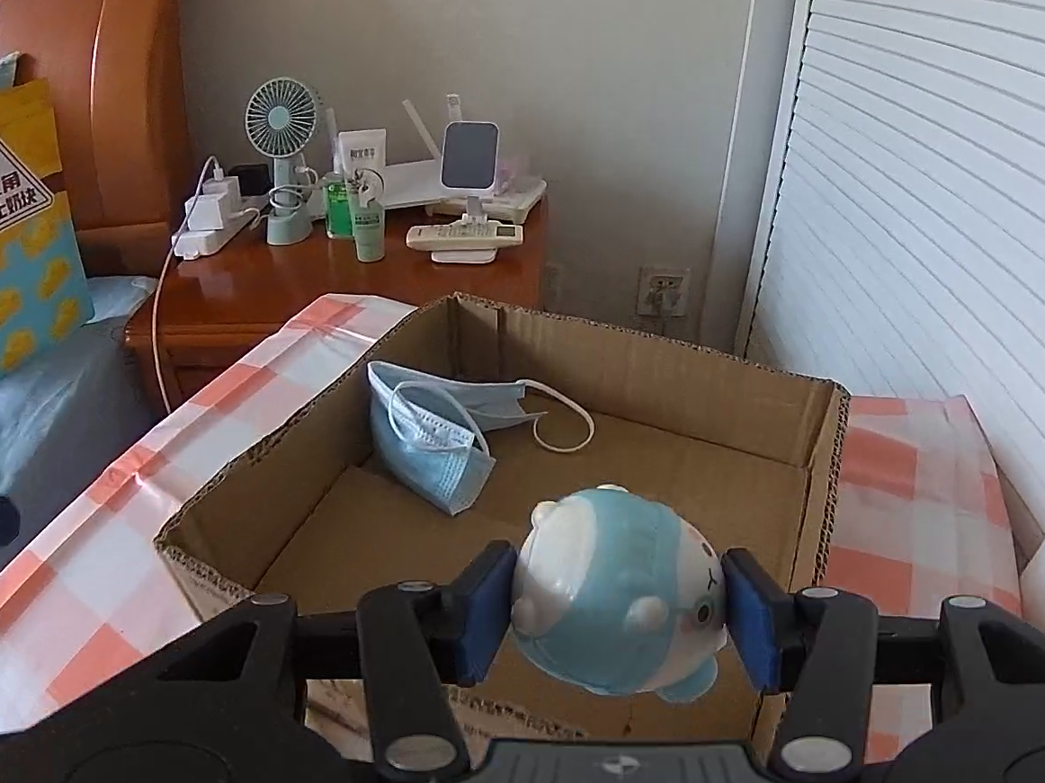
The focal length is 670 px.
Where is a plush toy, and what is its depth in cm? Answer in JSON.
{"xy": [620, 609], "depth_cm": 11.5}
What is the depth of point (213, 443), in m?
0.386
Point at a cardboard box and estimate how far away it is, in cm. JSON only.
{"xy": [735, 442], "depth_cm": 40.6}
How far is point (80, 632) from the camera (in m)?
0.258
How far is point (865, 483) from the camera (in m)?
0.402
